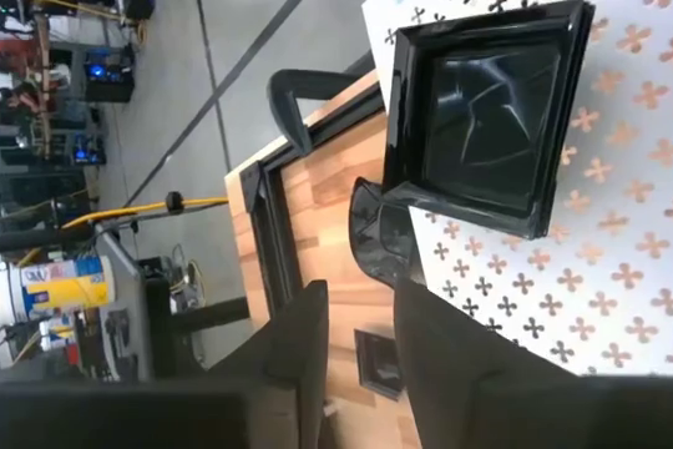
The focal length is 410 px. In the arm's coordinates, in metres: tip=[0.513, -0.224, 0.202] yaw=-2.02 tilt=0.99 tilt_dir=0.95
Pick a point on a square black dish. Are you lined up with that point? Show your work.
Square black dish: pixel (486, 67)
Spot straight below the gripper: (511, 256)
Error right in the image ≈ -0.006 m
Error up in the image ≈ 0.064 m
Image right, in the arm's axes = (cos(yaw), sin(yaw)) = (cos(-2.02), sin(-2.02)) = (-0.434, -0.901)
Image up, in the arm's axes = (-sin(yaw), cos(yaw)) = (0.901, -0.434)
Move = error right × image right + error up × image up = -0.006 × (-0.434, -0.901) + 0.064 × (0.901, -0.434) = (0.060, -0.022) m
Target = tip + move = (0.513, -0.224) + (0.060, -0.022) = (0.573, -0.246) m
Distance to move = √(0.060² + (-0.022)²) = 0.064 m
Lined up (within 0.02 m)? 0.064 ≥ 0.02, so no
